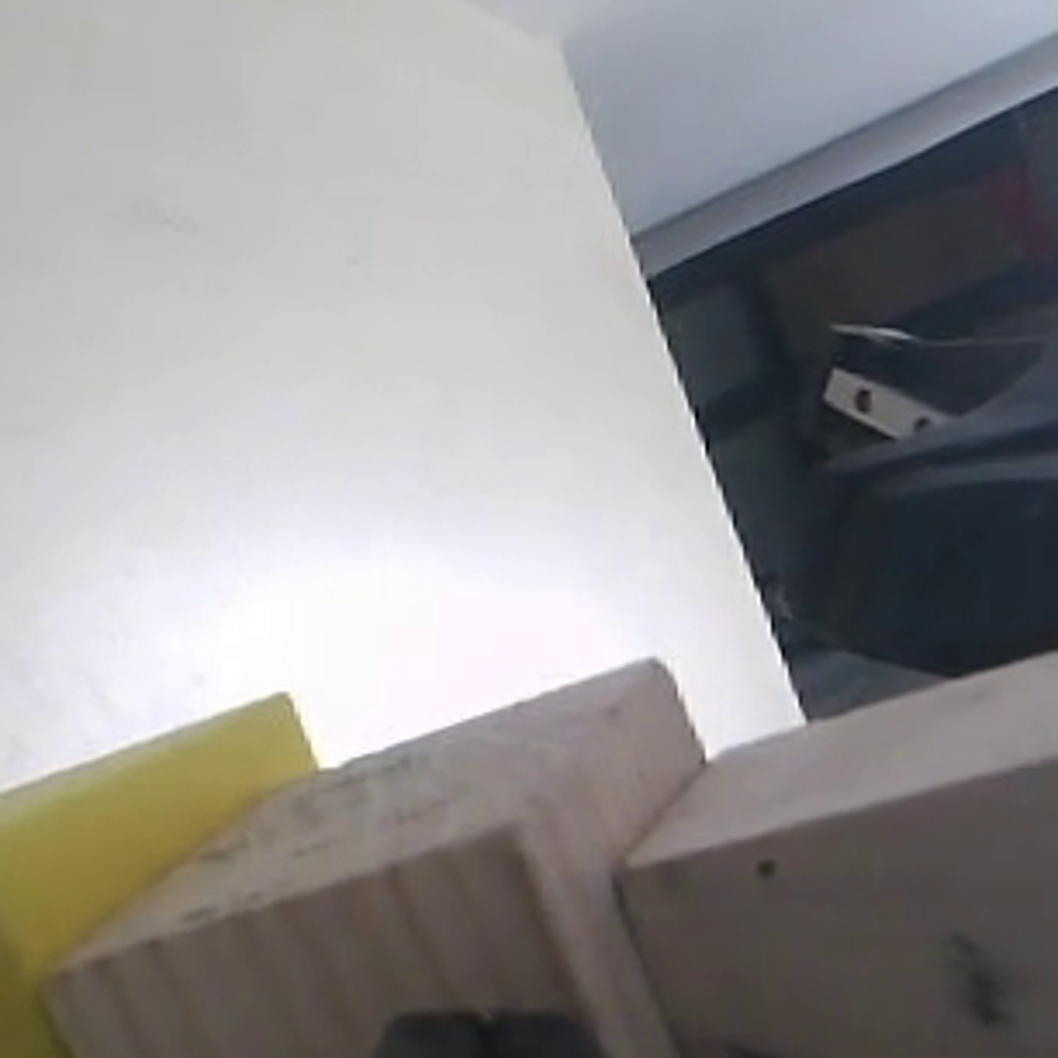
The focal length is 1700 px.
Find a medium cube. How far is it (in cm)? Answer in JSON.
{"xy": [368, 938], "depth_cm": 13.9}
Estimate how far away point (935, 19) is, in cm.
105.5
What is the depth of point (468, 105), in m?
0.764
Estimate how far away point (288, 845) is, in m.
0.160
